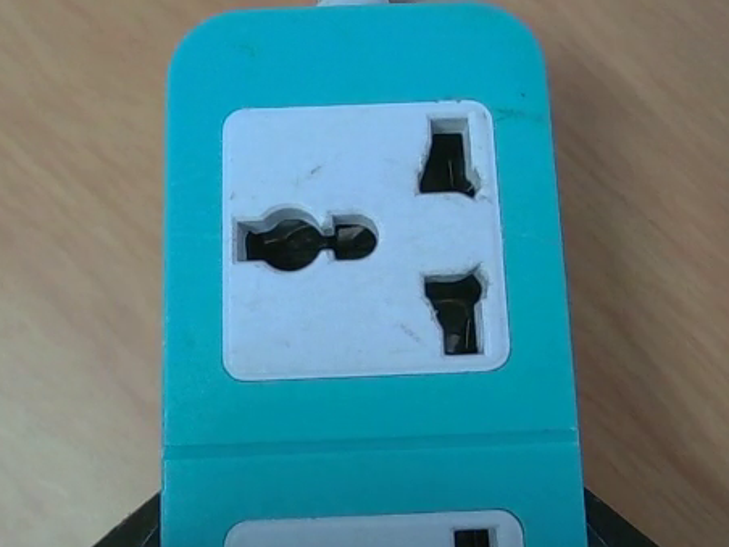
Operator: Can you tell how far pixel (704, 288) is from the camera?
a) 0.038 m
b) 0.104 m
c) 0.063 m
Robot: b
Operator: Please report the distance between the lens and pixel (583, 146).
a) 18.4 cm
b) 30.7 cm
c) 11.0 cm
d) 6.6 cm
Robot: c
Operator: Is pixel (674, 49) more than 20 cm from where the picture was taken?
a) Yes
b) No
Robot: b
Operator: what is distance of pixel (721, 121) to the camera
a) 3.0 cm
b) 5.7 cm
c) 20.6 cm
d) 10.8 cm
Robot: d
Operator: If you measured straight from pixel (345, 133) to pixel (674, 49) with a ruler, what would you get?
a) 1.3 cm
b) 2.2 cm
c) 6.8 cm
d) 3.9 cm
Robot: c
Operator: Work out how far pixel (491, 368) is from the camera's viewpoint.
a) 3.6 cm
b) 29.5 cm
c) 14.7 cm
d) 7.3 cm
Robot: d
